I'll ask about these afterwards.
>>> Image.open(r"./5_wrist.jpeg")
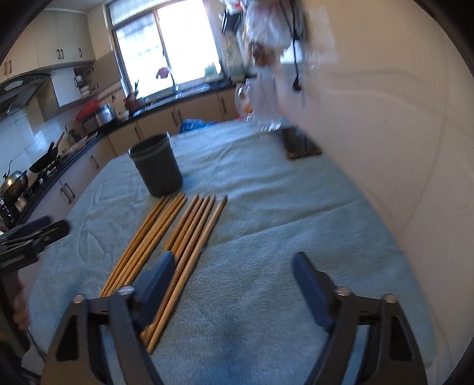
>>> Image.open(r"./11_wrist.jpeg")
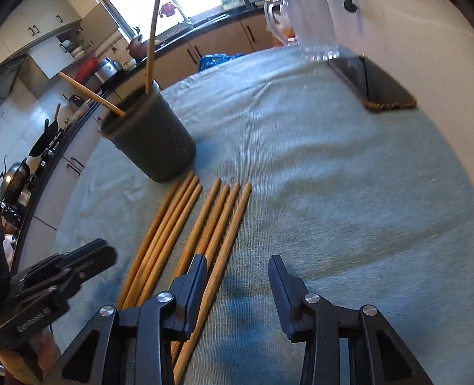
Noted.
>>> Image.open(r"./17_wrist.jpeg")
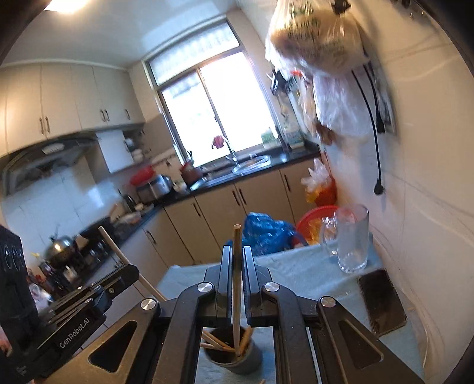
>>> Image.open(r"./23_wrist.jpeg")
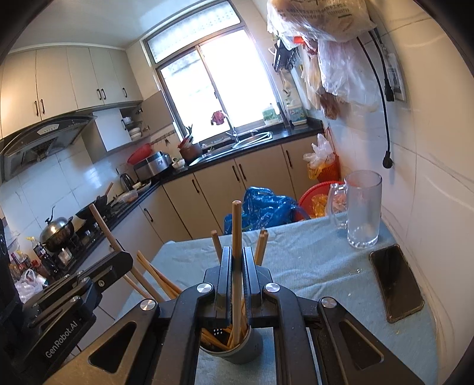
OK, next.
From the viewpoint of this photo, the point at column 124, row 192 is 164 cm away.
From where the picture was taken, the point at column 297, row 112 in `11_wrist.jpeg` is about 21 cm away.
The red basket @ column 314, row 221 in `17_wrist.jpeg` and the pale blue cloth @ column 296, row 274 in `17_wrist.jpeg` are 50 cm apart.
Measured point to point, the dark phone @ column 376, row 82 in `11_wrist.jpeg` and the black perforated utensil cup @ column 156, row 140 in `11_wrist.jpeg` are 29 cm apart.
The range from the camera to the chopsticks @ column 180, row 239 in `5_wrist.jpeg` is 23 cm.
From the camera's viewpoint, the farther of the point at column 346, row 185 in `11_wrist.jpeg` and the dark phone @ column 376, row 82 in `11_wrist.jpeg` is the dark phone @ column 376, row 82 in `11_wrist.jpeg`.
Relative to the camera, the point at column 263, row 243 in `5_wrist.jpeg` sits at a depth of 21 cm.
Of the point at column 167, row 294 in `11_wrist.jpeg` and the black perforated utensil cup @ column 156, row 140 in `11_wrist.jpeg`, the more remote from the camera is the black perforated utensil cup @ column 156, row 140 in `11_wrist.jpeg`.
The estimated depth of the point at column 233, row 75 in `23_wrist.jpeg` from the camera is 154 cm.
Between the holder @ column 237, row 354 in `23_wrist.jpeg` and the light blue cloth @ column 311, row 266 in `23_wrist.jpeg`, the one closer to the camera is the holder.
